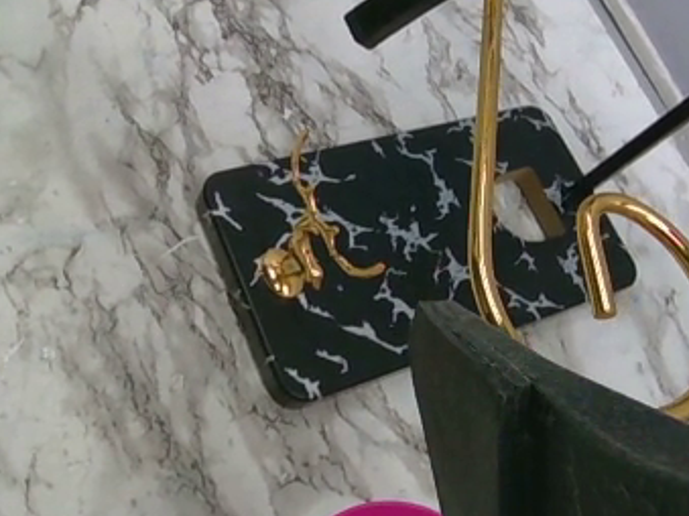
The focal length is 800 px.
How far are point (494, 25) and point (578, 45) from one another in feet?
1.61

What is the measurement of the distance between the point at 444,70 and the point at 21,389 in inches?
14.33

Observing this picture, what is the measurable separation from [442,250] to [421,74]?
0.15 meters

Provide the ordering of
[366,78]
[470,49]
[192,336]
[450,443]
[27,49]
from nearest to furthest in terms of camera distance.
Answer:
[450,443]
[192,336]
[27,49]
[366,78]
[470,49]

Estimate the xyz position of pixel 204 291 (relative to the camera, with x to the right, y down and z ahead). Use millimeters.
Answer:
(-78, 18, 442)

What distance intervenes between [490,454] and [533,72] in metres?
0.54

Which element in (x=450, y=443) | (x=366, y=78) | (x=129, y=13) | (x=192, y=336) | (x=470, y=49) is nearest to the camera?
(x=450, y=443)

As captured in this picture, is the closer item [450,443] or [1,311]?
[450,443]

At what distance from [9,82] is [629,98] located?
459 mm

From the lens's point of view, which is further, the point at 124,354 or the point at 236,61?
the point at 236,61

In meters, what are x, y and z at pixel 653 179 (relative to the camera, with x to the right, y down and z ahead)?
(0.224, -0.058, 0.614)

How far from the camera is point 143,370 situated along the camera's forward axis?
0.41m

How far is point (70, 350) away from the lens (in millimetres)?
400

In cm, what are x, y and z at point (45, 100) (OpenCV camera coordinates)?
(-17.6, -9.3, 45.1)

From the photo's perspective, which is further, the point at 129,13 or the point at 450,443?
the point at 129,13

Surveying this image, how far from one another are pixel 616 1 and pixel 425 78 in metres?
0.23

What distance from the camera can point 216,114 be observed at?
0.49m

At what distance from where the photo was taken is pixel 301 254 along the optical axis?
0.42 m

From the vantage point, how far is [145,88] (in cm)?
48.0

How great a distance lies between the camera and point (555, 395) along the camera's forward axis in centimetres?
10.1

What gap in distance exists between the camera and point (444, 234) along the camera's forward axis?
0.50m

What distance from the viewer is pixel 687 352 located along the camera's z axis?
0.56 metres

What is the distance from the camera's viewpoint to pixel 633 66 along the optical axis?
67.9cm
